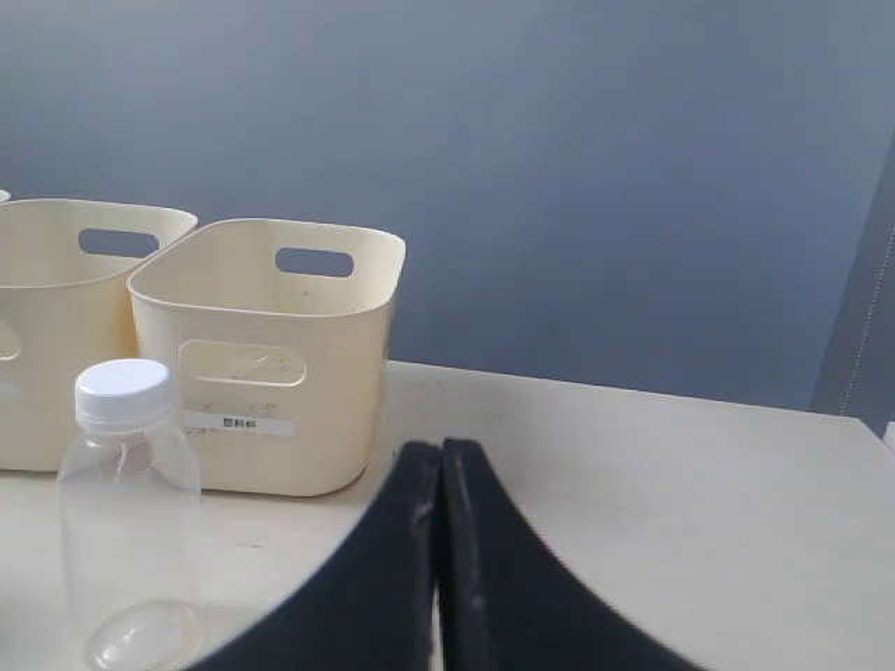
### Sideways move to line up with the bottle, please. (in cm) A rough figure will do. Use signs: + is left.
+14

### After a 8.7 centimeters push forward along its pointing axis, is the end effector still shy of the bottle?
Yes.

